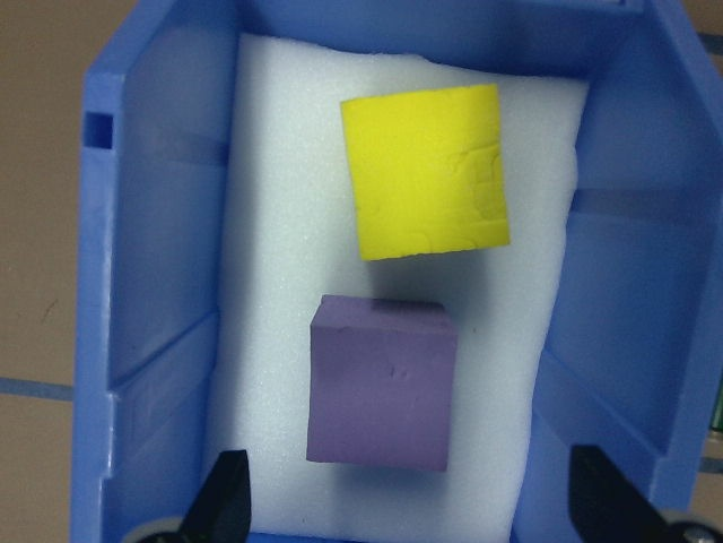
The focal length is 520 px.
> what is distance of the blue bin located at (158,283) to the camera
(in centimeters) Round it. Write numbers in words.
twenty centimetres
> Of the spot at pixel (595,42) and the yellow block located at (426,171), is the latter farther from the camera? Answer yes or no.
no
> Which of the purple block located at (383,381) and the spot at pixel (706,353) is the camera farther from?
the purple block located at (383,381)
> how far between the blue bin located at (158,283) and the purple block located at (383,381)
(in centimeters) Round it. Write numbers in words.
ten centimetres
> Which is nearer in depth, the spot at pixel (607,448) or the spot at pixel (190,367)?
the spot at pixel (607,448)
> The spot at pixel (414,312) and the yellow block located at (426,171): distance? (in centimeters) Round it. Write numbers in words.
seven centimetres
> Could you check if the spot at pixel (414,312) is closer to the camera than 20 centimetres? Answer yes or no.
no
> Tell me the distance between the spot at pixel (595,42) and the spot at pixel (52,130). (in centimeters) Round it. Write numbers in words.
twenty-eight centimetres
